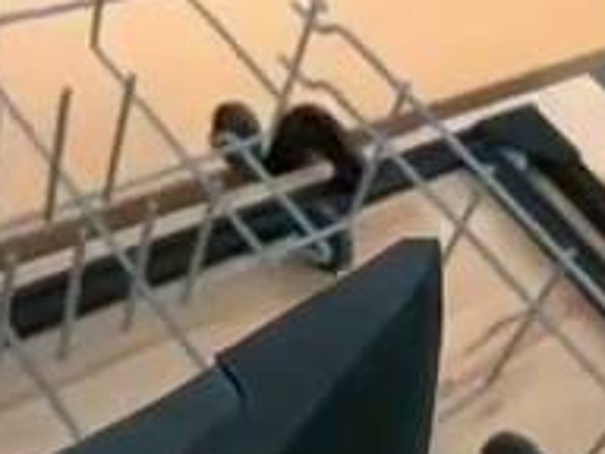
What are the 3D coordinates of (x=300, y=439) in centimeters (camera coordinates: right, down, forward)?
(0.0, 1.3, 6.9)

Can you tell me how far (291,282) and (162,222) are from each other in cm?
8.2

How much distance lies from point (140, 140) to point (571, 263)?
0.945ft

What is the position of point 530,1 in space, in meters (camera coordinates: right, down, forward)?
(0.210, -0.209, 0.920)

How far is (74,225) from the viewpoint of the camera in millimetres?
608

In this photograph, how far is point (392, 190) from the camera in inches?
27.14

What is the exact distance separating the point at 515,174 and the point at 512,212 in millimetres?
29

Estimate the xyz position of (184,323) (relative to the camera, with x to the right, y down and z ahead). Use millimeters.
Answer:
(-60, 51, 594)

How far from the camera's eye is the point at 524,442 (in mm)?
558

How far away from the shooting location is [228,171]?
25.76 inches

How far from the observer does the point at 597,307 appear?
67.3 cm

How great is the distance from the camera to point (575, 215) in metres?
0.709

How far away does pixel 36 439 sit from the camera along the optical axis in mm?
537

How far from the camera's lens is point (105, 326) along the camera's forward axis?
58.5cm

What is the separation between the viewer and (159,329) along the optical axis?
59.0cm
